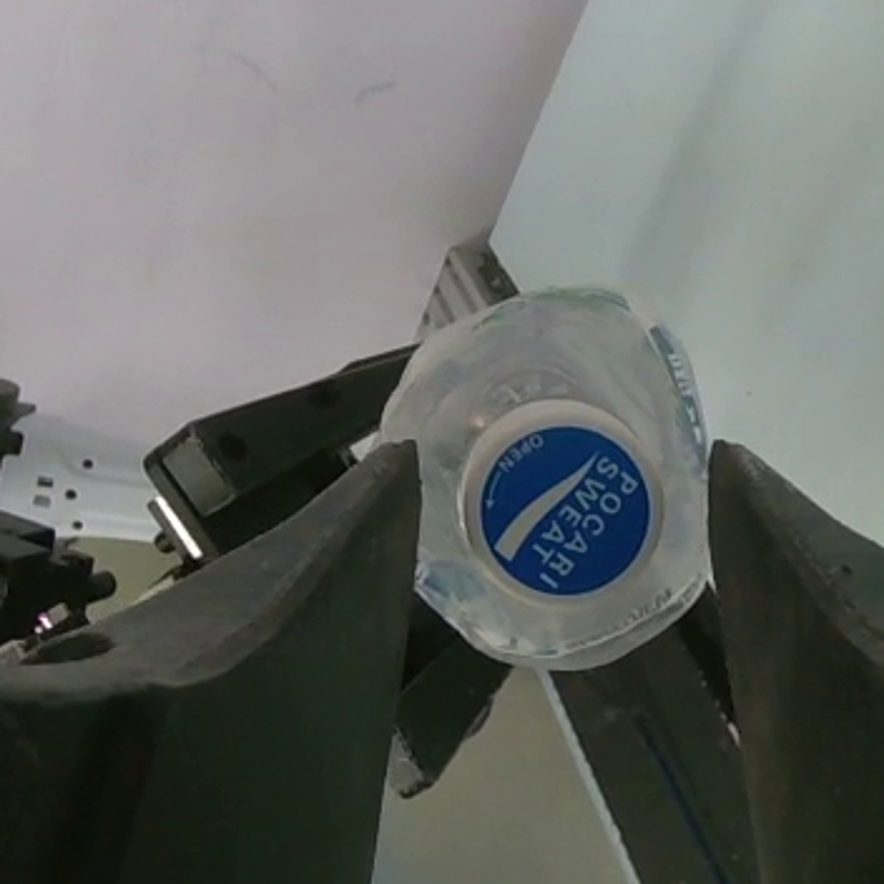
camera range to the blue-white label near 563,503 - 14.3 cm
